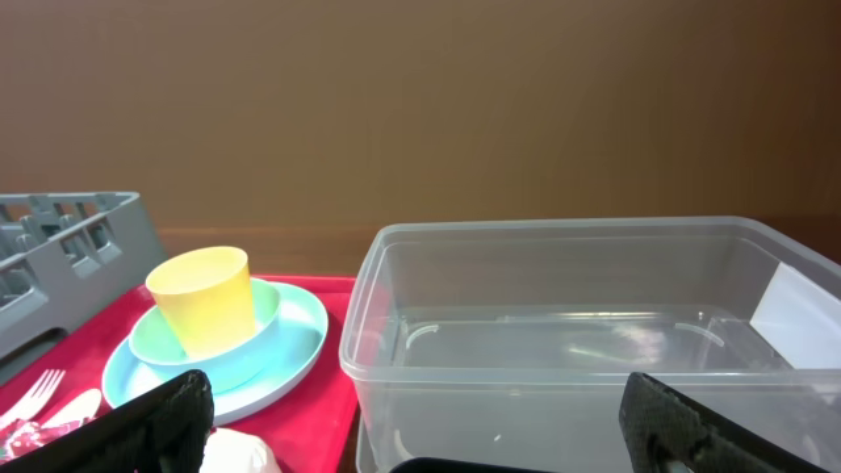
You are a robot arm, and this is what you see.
> How would you describe where the red tray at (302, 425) is, relative to the fingers, on all three gripper axes?
8.5 cm to the left, then 18.6 cm down, then 15.4 cm forward.
> For the yellow cup, what's the left/right correction for the gripper?
16.0 cm to the left.
> how far is the yellow cup in front of gripper along the direction its pointing
20.0 cm.
